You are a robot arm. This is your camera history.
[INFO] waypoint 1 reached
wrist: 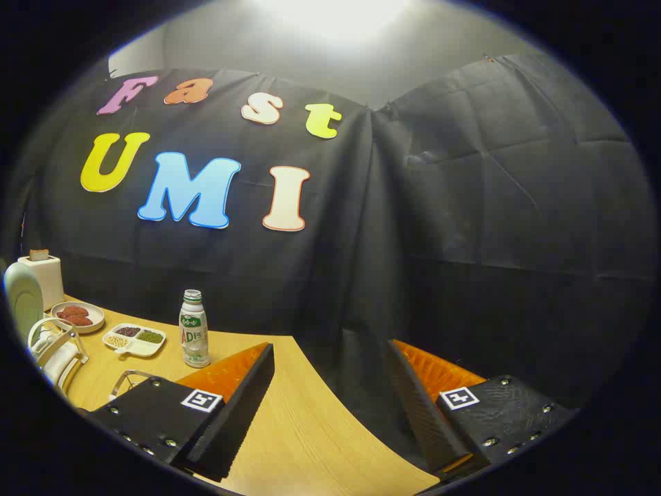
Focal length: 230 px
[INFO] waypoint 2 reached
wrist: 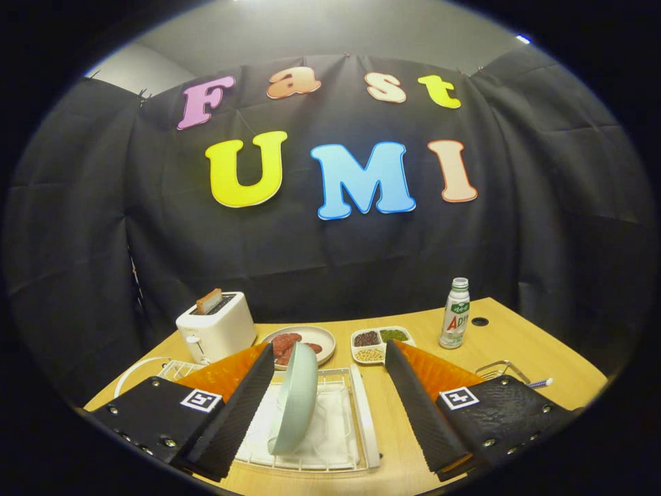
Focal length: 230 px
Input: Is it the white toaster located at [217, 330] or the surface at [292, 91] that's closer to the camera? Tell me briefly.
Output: The white toaster located at [217, 330].
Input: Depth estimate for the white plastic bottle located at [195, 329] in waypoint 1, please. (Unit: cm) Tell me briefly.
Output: 37.4cm from the camera.
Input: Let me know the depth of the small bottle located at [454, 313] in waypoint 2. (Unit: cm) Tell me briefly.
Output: 42.5cm or so.
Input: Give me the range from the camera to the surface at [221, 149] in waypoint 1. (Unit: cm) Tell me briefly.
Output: 75.3cm or so.
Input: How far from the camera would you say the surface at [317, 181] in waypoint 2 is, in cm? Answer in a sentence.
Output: It's about 75.6cm away.
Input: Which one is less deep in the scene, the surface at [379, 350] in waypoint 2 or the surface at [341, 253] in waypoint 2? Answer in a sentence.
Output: It's the surface at [379, 350] in waypoint 2.
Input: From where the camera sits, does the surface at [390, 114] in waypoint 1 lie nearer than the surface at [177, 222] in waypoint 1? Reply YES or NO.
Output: NO
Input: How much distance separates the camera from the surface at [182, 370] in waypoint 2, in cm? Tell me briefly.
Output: 36.7cm or so.
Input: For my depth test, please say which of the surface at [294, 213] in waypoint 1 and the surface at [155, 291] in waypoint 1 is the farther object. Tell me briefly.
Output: The surface at [294, 213] in waypoint 1, I'd say.
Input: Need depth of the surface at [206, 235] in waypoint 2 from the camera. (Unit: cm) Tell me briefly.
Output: Roughly 71.9cm from the viewpoint.
